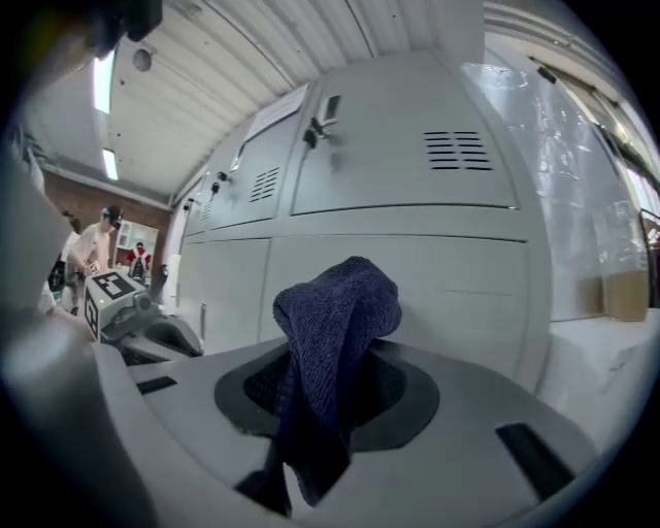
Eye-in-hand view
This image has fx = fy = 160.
- Camera distance of the pale grey locker doors at (413, 257)? Use a full sentence.
- The pale grey locker doors at (413, 257) are at a depth of 5.1 inches.
- What is the distance between the camera and point (274, 201)? Use a full sentence.
- Point (274, 201) has a depth from the camera of 9.0 inches.
- I want to know how far point (203, 215) is from the camera. Use a full sentence.
- In camera coordinates, point (203, 215) has a depth of 15.8 inches.
- How far is it from the pale grey locker doors at (413, 257) over to point (274, 201)? Use a full sentence.
- Point (274, 201) lies at a distance from the pale grey locker doors at (413, 257) of about 8.3 inches.
- Point (388, 151) vs point (391, 344), which is nearer the lens? Use a full sentence.
- Looking at point (388, 151) and point (391, 344), what sits nearer the lens is point (391, 344).
- Checking: how far is point (422, 132) from my camera right now? Use a full sentence.
- The camera's distance to point (422, 132) comes out to 5.4 inches.
